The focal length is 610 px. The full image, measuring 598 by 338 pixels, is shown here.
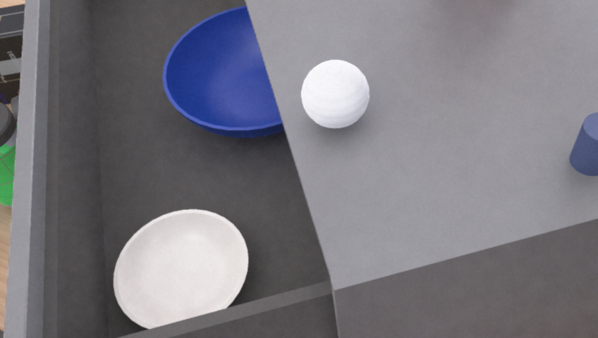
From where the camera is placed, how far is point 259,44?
0.419 meters

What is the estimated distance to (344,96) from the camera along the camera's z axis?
337mm

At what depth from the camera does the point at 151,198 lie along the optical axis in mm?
494

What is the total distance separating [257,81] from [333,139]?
214 millimetres

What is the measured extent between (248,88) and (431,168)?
10.06 inches

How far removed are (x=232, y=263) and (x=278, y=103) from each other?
0.129 meters

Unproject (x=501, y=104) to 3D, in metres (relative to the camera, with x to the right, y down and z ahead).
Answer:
(0.121, -0.039, 0.364)

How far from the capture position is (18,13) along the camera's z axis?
71.6cm

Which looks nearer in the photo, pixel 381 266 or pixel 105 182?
pixel 381 266

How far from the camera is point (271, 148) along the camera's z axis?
51.3 centimetres

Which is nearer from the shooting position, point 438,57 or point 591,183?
point 591,183

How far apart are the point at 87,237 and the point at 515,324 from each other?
304mm

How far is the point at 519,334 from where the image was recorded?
1.391 feet

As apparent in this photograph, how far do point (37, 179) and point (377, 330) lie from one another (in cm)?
23.4

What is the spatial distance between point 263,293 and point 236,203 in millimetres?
83

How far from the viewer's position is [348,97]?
0.337 meters

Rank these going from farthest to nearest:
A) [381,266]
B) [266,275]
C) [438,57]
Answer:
[266,275], [438,57], [381,266]

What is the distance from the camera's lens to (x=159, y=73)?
0.584 metres

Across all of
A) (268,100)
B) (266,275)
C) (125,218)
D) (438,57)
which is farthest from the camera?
(268,100)

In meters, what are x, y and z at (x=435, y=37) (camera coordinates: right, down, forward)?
(0.091, -0.088, 0.405)

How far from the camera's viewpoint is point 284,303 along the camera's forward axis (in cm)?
33.3

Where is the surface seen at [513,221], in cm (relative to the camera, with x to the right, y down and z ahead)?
(11.2, 2.7, 31.5)

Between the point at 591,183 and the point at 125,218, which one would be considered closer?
the point at 591,183
